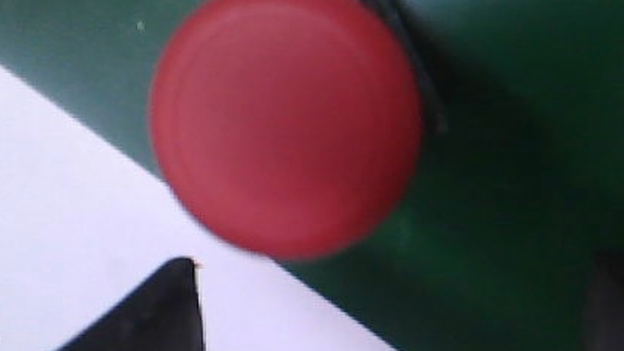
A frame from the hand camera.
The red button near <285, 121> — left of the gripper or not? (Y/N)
Y
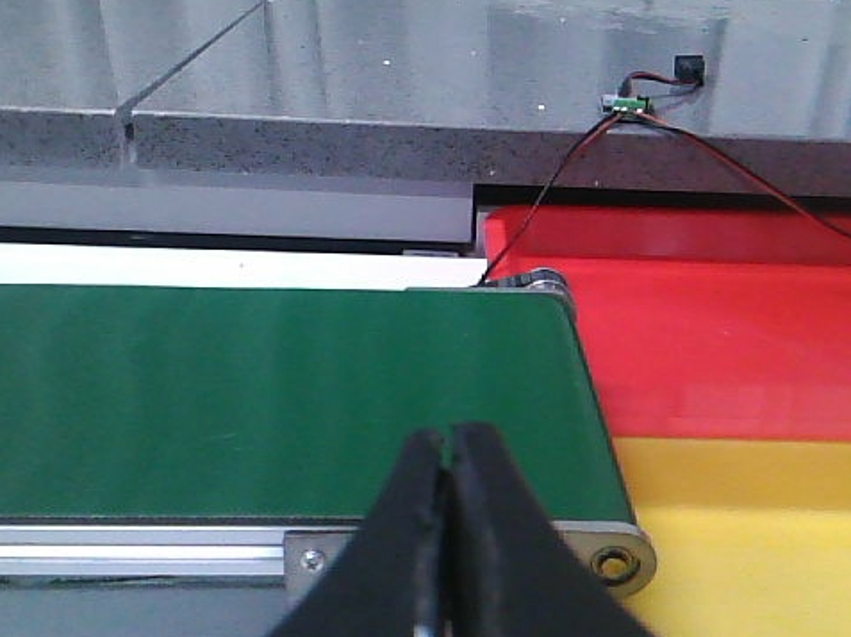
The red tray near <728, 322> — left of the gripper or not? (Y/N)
N
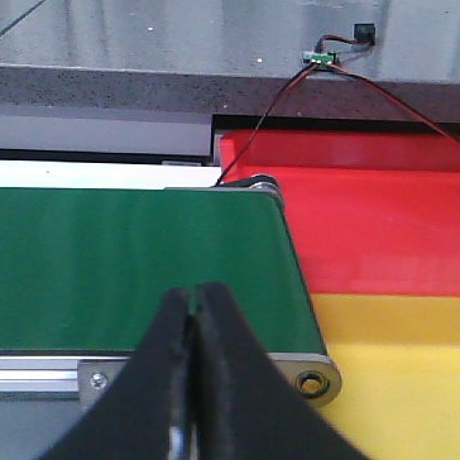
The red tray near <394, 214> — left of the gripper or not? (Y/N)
N
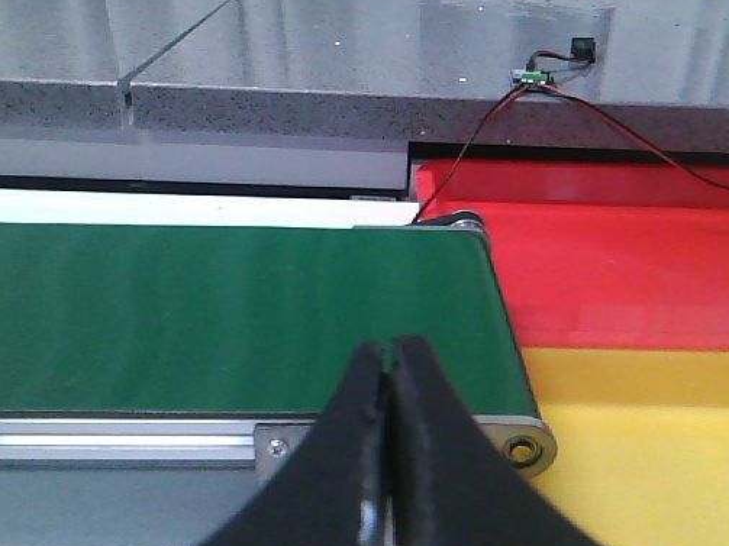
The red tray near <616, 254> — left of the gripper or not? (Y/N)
N
